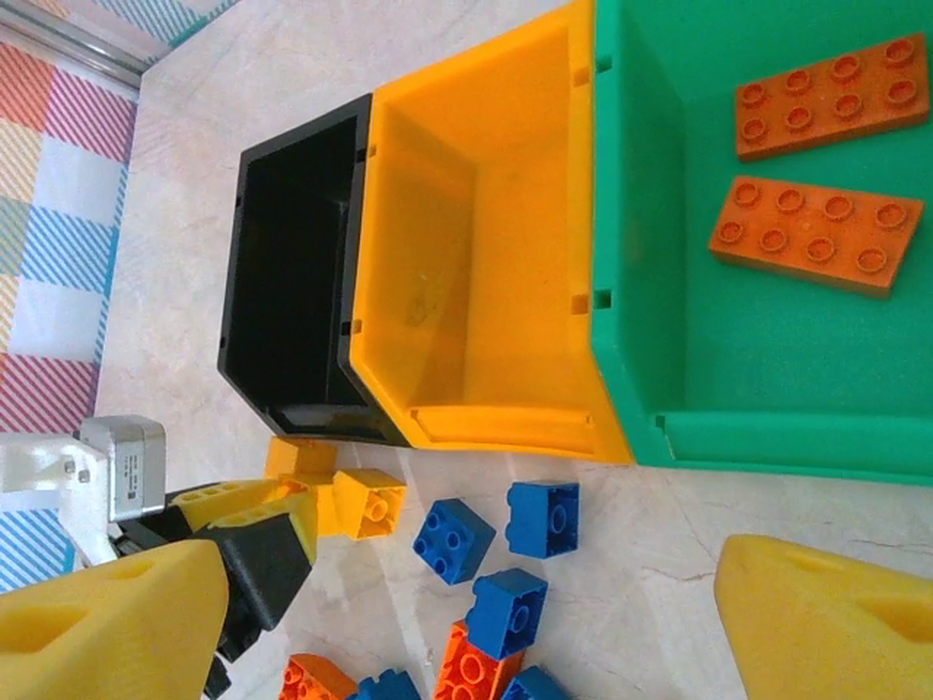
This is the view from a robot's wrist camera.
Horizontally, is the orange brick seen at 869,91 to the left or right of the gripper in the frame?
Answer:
Right
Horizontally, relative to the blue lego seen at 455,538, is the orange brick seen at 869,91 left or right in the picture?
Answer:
Right
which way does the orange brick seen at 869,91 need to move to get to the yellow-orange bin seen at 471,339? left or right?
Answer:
Left
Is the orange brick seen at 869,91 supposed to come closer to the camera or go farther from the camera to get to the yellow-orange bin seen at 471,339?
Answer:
Farther
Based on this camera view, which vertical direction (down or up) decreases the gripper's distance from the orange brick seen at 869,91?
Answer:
Up
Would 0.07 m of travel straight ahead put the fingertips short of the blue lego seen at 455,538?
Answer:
Yep
